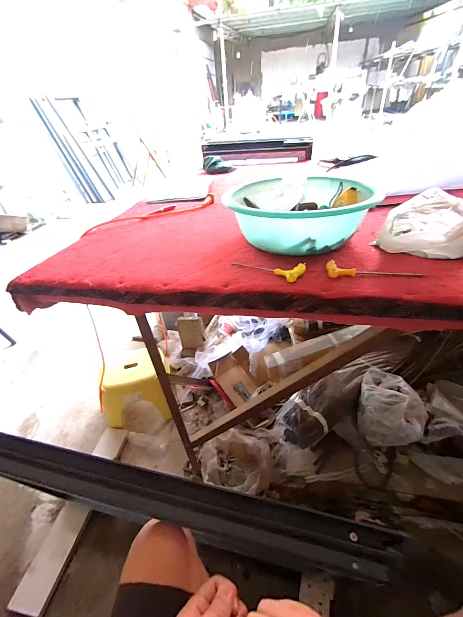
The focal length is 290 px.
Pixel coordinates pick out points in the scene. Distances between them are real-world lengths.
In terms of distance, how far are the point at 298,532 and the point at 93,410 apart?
109.9 centimetres

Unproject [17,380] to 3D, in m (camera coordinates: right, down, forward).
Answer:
(-1.109, 0.375, 1.480)

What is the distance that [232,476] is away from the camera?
3.291 feet

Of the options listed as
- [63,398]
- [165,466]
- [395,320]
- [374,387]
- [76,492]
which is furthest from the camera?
[63,398]

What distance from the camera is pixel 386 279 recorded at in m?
0.471

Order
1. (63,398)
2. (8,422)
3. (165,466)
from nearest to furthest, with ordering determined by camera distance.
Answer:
(165,466) < (8,422) < (63,398)

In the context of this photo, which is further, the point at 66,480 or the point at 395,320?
the point at 66,480

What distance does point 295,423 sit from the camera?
78.5 centimetres

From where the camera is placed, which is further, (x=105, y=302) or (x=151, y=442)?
(x=151, y=442)

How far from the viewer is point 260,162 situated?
4.582ft

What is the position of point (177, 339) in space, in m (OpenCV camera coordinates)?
(-0.282, 0.160, 1.483)

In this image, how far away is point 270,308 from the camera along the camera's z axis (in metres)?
0.499

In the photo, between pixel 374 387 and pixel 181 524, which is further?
pixel 374 387

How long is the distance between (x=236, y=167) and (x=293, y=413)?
1.094 m

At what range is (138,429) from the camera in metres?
1.252

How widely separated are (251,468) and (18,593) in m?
0.740

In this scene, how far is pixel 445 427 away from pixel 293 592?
2.021 feet

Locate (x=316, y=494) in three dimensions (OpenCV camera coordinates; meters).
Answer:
(0.280, 0.613, 0.942)

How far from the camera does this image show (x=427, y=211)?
19.73 inches

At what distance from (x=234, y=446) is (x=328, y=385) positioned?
40.9 cm

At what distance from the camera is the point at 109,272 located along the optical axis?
23.21 inches

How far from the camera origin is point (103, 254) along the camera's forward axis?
664 mm

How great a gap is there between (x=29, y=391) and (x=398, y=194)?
69.71 inches
